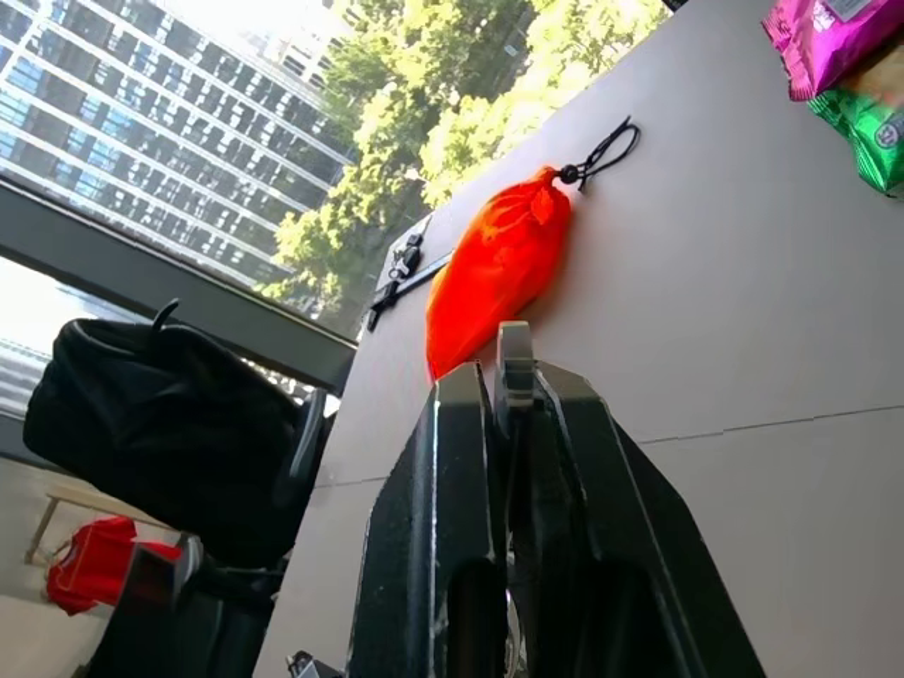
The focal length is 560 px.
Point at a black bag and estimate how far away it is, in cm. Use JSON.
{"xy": [146, 410], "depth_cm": 87.3}
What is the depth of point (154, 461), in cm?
91.2
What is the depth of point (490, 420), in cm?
7.9
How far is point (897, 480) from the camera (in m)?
0.199
